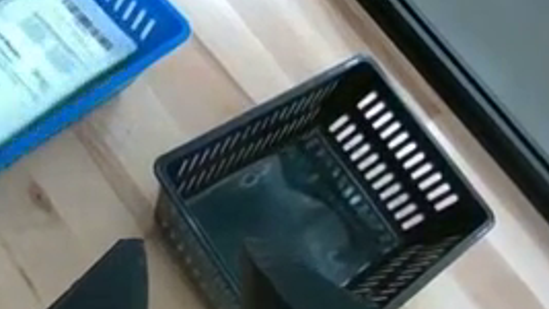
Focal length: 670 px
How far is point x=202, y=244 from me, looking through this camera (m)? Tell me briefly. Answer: Its depth is about 0.288 m.
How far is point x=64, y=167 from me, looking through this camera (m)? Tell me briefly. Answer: Its depth is about 0.325 m.
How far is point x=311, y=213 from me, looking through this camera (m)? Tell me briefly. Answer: Its depth is about 0.383 m.
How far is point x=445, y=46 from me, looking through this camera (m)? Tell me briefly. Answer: Its depth is about 0.484 m.
